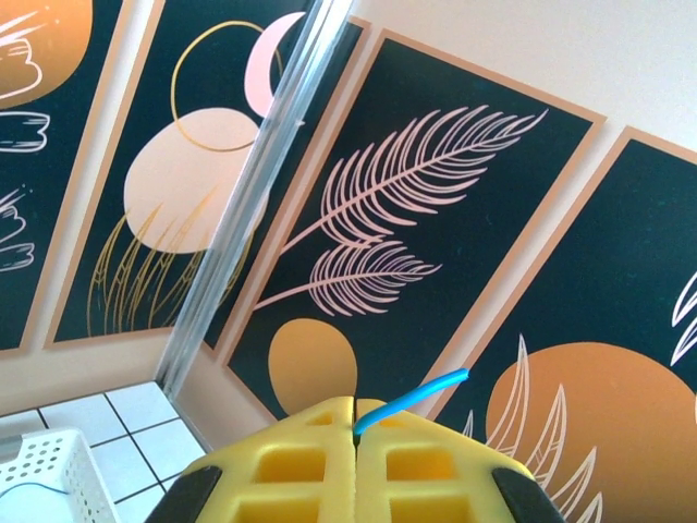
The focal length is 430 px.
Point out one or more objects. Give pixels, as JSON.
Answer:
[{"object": "blue cable", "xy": [419, 394]}]

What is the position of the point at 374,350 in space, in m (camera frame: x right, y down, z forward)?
(0.040, 0.126, 0.630)

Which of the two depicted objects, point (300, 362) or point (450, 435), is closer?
point (450, 435)

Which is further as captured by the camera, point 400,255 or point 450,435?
point 400,255

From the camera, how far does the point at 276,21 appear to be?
0.602 metres

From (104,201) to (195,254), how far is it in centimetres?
20.0

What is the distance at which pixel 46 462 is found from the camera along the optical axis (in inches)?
21.99

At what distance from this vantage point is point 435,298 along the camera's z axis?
0.577 m

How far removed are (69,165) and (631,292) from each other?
0.656m

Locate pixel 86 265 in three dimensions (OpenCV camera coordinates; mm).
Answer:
(-367, 2, 604)

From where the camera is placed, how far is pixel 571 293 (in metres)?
0.487

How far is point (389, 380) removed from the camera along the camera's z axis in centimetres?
61.8

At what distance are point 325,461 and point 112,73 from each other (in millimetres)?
557

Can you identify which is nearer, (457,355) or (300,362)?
(457,355)

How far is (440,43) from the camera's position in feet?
1.852

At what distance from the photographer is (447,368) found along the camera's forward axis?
1.870ft

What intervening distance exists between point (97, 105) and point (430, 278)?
46.0 cm

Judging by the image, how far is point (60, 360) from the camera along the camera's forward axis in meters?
0.661
